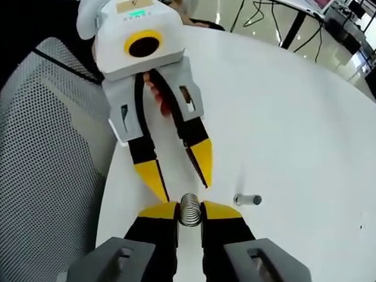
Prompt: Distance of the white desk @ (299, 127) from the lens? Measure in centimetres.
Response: The distance between the lens and the white desk @ (299, 127) is 25.6 centimetres.

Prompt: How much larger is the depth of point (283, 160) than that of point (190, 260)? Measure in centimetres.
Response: In this image, point (283, 160) is behind point (190, 260) by roughly 5.8 centimetres.

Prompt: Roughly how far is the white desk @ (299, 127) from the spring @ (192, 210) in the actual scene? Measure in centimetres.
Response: From the white desk @ (299, 127) to the spring @ (192, 210) it is 27.1 centimetres.

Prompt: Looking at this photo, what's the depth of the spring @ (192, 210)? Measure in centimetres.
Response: From the lens, the spring @ (192, 210) is about 10.4 centimetres away.

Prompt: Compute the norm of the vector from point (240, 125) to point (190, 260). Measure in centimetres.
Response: The 3D distance between point (240, 125) and point (190, 260) comes to 21.6 centimetres.

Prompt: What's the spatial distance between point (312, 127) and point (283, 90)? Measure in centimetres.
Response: The distance from point (312, 127) to point (283, 90) is 9.9 centimetres.

